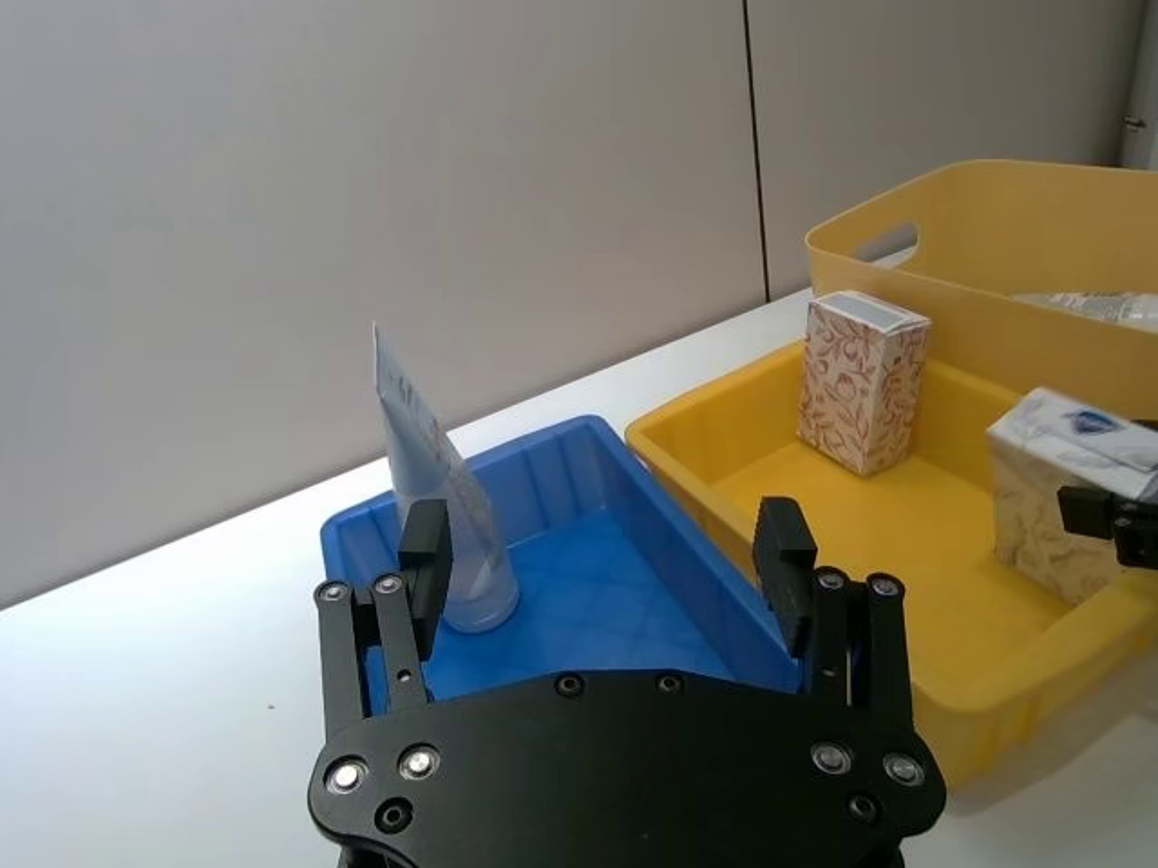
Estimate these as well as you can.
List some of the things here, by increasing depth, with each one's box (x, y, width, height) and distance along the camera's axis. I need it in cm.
1. clear plastic tube: [375, 326, 144, 307], 29.8 cm
2. white beige box: [988, 389, 170, 215], 29.9 cm
3. yellow plastic bin: [626, 344, 532, 441], 32.7 cm
4. blue plastic bin: [322, 416, 476, 282], 39.6 cm
5. white beige box: [798, 291, 132, 185], 40.2 cm
6. clear plastic tube: [1013, 293, 145, 40], 42.2 cm
7. yellow plastic bin: [805, 161, 353, 257], 53.5 cm

